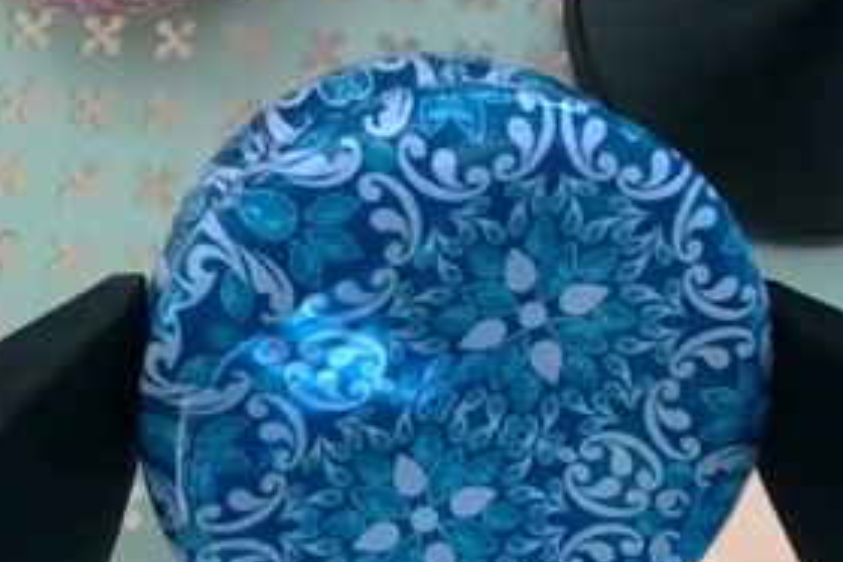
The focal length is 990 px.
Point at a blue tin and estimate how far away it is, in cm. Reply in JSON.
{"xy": [451, 367], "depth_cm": 8.8}
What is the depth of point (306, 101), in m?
0.091
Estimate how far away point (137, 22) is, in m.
0.150
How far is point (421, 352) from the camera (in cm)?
8.7
